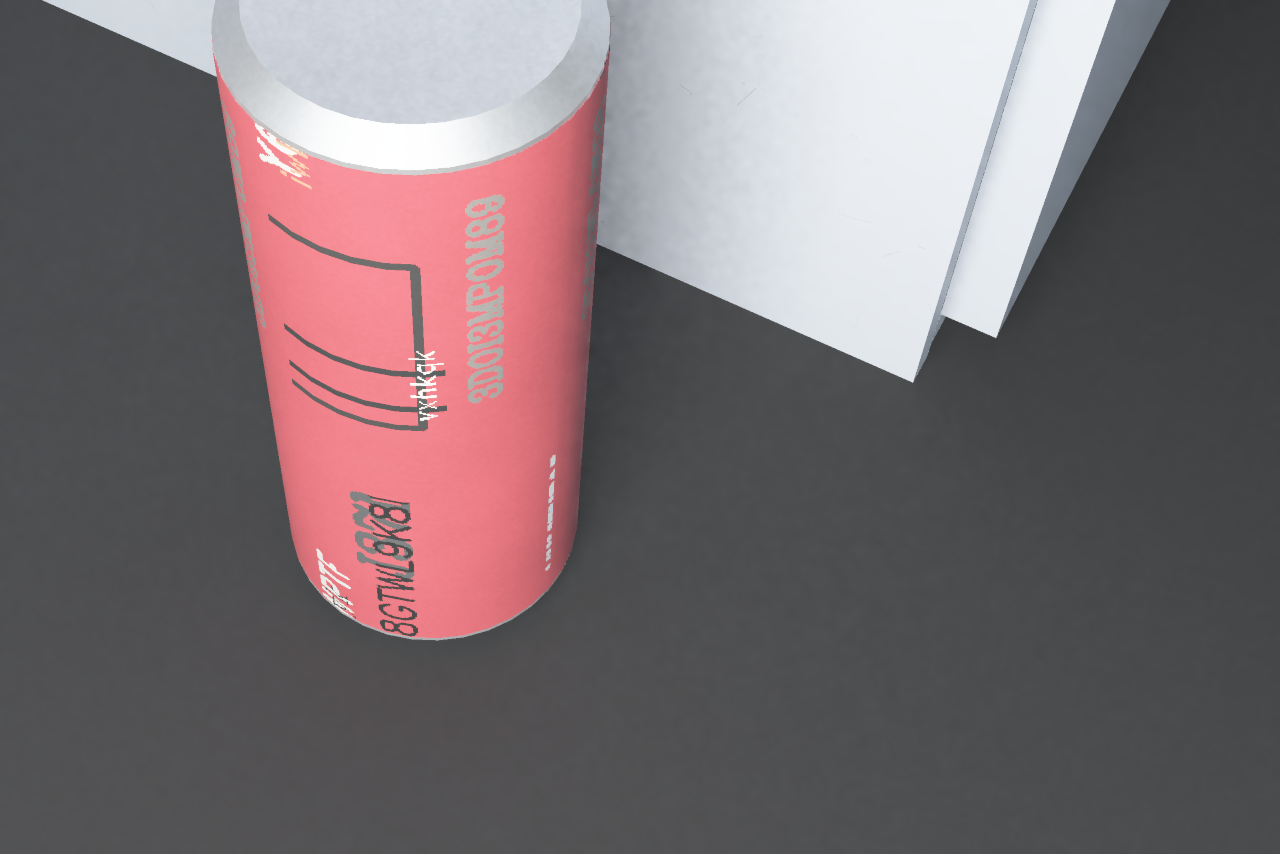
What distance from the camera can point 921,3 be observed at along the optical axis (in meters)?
0.321

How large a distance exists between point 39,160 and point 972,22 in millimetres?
204

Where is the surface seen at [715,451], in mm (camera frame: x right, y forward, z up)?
(15, 384, -5)

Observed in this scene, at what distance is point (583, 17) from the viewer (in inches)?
10.24

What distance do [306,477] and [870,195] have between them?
0.116 metres

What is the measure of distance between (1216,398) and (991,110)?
100mm

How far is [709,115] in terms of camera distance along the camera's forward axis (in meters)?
0.365

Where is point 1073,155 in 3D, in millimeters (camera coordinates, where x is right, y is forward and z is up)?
(83, 376, 52)

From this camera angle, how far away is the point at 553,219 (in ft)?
0.885

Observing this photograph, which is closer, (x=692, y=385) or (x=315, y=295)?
(x=315, y=295)

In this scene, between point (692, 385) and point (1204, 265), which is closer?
point (692, 385)

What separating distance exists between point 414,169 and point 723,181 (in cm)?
13.7

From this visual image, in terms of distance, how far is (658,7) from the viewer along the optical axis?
1.149ft

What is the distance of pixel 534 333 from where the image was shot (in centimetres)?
28.8

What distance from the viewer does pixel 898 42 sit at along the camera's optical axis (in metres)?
0.330

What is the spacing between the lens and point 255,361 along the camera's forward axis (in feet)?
1.276

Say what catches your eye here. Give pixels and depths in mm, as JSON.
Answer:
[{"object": "can", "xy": [422, 287], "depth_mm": 268}]

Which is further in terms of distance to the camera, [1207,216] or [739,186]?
[1207,216]
